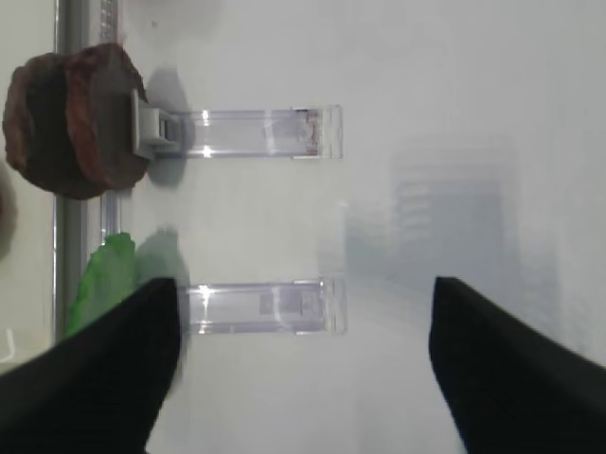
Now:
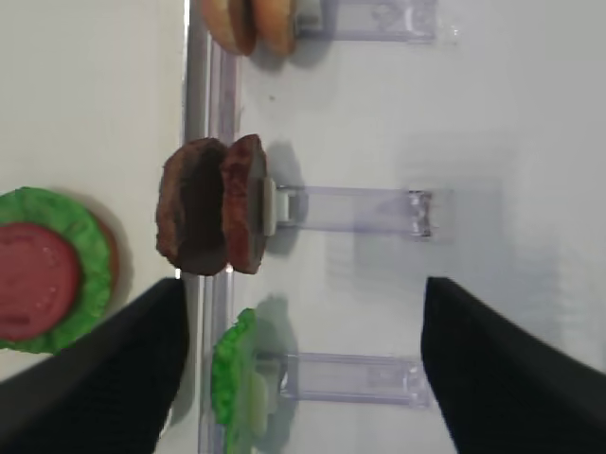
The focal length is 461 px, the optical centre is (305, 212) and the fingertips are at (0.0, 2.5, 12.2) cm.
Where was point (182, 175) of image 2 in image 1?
[28, 80]
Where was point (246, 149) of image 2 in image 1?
[97, 52]
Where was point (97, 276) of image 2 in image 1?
out of view
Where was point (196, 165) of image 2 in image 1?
[50, 74]
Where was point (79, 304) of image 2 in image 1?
out of view
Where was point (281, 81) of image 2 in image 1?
[163, 7]
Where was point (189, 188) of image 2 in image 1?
[41, 98]
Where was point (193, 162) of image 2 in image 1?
[46, 70]
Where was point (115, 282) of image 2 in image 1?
out of view
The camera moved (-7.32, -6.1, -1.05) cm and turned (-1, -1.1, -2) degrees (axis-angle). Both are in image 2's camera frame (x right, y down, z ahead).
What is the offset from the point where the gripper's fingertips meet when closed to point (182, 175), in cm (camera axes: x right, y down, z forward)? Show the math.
Same point in image 1: (28, 80)
Lens distortion: small
Corrected for the turn = (28, 80) rotated by (1, 1.1, 2) degrees = (43, 63)
Disparity in x = 43 - 182 = -139 px
Pixels from centre = 43 - 305 = -262 px
Depth = (focal length · move right - pixels from centre · move ahead) / disparity = (461 · (-7.32) - (-262) · (-1.05)) / (-139) = (-3374.52 - 275.1) / (-139) = -3649.62 / (-139) = 26.3 cm
Right of the camera = (x - centre x) · depth / focal length = (182 - 305) · 26.3 / 461 = -7.0 cm
Down from the camera = (y - centre y) · depth / focal length = (175 - 212) · 26.3 / 461 = -2.1 cm
From the fingertips = (right, down, depth) - fingertips = (-7.0, -2.1, 26.3) - (0.0, 2.5, 12.2) = (-7.0, -4.6, 14.1) cm
Between the fingers? no
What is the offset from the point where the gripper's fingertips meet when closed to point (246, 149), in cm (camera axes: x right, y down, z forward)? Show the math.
Same point in image 1: (97, 52)
Lens distortion: small
Corrected for the turn = (97, 52) rotated by (1, 1.1, 2) degrees = (112, 37)
Disparity in x = 112 - 246 = -134 px
Pixels from centre = 112 - 305 = -193 px
Depth = (focal length · move right - pixels from centre · move ahead) / disparity = (461 · (-7.32) - (-193) · (-1.05)) / (-134) = (-3374.52 - 202.65) / (-134) = -3577.17 / (-134) = 26.7 cm
Right of the camera = (x - centre x) · depth / focal length = (246 - 305) · 26.7 / 461 = -3.4 cm
Down from the camera = (y - centre y) · depth / focal length = (149 - 212) · 26.7 / 461 = -3.6 cm
From the fingertips = (right, down, depth) - fingertips = (-3.4, -3.6, 26.7) - (0.0, 2.5, 12.2) = (-3.4, -6.1, 14.5) cm
Between the fingers? no
